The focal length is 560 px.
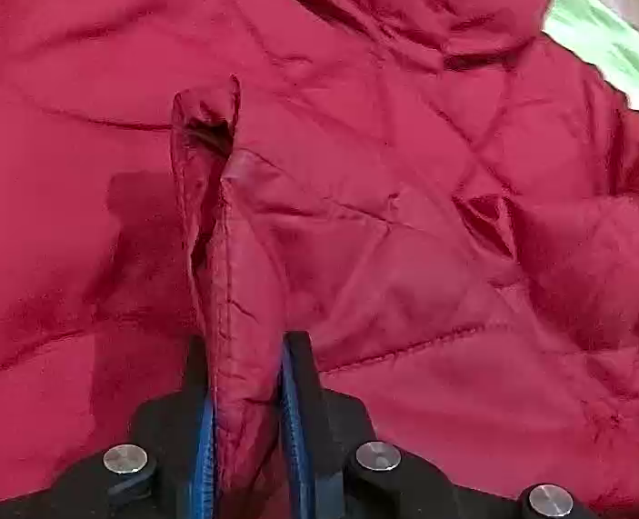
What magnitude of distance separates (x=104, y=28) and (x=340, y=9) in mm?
106

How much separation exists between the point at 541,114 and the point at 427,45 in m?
0.080

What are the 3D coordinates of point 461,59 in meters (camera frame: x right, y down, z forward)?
(0.070, -0.093, 0.252)

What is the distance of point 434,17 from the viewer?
0.236 m

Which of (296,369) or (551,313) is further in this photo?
(551,313)

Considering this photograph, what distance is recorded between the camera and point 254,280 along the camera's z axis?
0.105 metres

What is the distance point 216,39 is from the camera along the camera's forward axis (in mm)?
175

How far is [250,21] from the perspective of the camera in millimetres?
189

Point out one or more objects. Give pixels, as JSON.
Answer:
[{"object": "red quilted jacket", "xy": [57, 94]}]

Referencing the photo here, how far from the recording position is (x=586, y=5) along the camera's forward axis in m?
0.386

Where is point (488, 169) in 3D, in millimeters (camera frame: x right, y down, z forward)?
(74, -37, 235)

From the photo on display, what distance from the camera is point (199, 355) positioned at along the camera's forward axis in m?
0.102

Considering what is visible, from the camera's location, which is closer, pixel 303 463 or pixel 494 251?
pixel 303 463

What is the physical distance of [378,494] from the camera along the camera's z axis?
0.073 m

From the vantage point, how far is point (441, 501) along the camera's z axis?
2.71 inches

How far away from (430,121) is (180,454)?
0.184 metres

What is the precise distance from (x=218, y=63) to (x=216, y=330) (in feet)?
0.349

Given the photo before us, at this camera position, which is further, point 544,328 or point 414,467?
point 544,328
